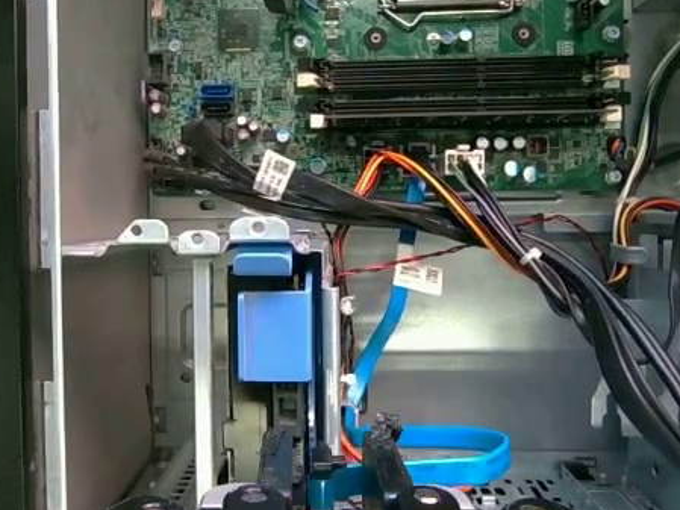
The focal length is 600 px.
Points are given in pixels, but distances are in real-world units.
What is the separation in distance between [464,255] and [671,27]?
15.7cm

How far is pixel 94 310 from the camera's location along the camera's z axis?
0.25m

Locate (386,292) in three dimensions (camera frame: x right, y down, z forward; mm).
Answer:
(25, 20, 332)

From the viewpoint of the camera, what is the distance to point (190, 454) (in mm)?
305

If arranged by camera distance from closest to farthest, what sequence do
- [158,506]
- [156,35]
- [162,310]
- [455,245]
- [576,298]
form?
[158,506] < [576,298] < [455,245] < [156,35] < [162,310]

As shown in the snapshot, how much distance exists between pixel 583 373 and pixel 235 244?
0.24 m

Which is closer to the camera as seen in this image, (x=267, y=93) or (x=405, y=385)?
(x=267, y=93)

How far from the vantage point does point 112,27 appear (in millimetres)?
255

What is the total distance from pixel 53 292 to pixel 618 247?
0.812ft

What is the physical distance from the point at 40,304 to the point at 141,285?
151 millimetres

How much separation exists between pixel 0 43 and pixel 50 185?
4.0 centimetres

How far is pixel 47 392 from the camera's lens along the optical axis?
0.539ft

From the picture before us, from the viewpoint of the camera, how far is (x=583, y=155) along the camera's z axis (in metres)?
0.31

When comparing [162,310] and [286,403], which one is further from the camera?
[162,310]

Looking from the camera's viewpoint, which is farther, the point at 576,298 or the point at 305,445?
the point at 576,298

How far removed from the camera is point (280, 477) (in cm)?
12.7

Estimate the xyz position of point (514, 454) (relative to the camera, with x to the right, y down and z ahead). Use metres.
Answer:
(0.094, 0.108, 0.339)

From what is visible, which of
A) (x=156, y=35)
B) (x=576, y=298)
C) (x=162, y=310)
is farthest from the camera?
(x=162, y=310)

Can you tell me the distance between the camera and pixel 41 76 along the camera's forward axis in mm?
157

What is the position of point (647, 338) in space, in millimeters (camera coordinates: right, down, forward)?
(115, 31, 237)

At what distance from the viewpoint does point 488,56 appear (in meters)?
0.31

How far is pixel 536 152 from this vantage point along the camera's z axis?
0.998 feet

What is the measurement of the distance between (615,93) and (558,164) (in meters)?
0.04
